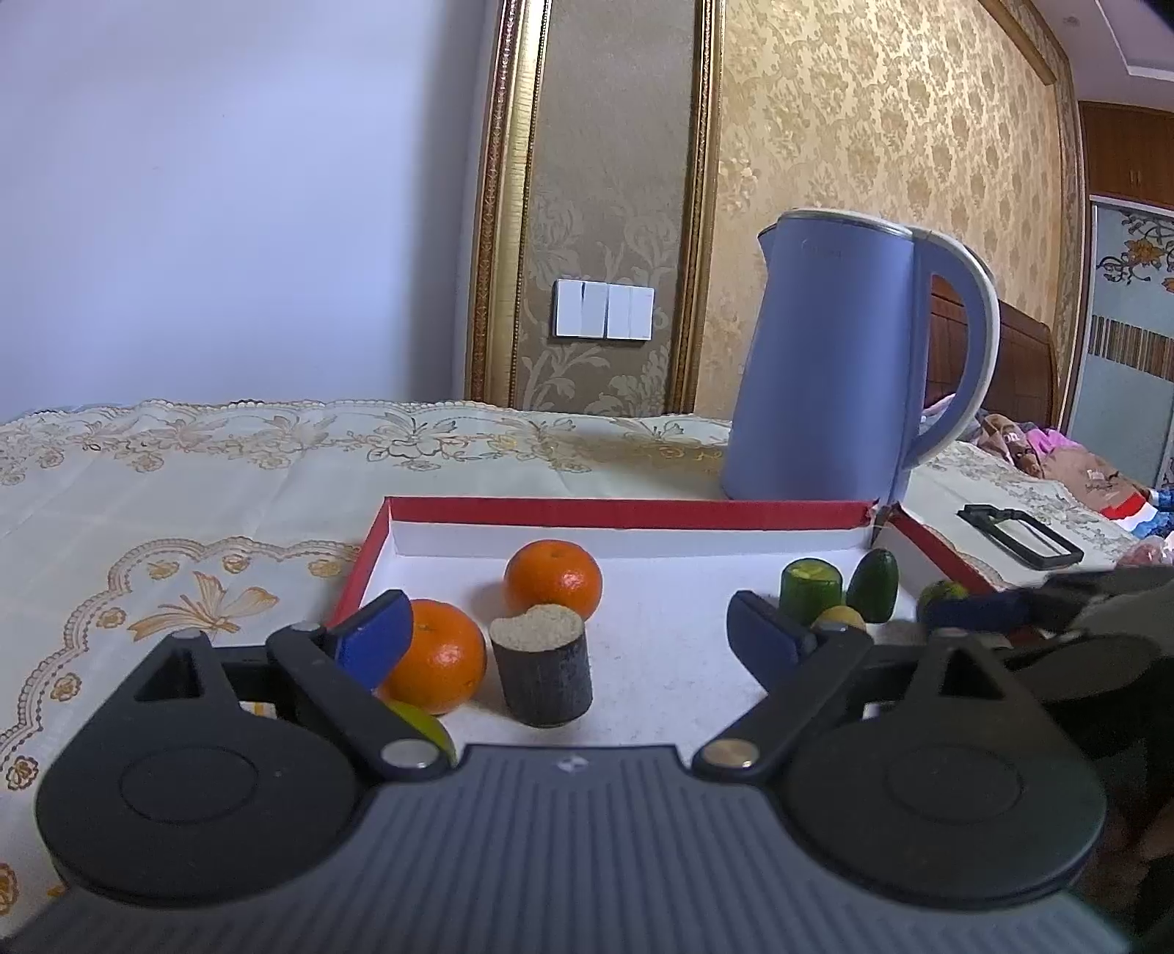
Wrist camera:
Pulled directly away from the camera, would the tall blue kettle lead the way ahead of the dark cut cylinder at pixel (x=540, y=647)?
A. no
B. yes
=> B
Because of the tall blue kettle, which side of the frame is the risky lane, right or left?
A. left
B. right
=> B
Suppose the gripper picks items starting from the bottom of the frame and working up. Which of the dark cut cylinder at pixel (x=540, y=647) or the tall blue kettle does it pick second?
A. the tall blue kettle
B. the dark cut cylinder
=> A
Imagine wiping the image blank with a sideways stroke beginning at the right border. Does the tall blue kettle vanish ahead of the centre point?
A. yes
B. no
=> A
If a function returns true when its first argument is farther from the camera, does `check(the tall blue kettle, the dark cut cylinder at pixel (x=540, y=647))` return true?
A. yes
B. no
=> A
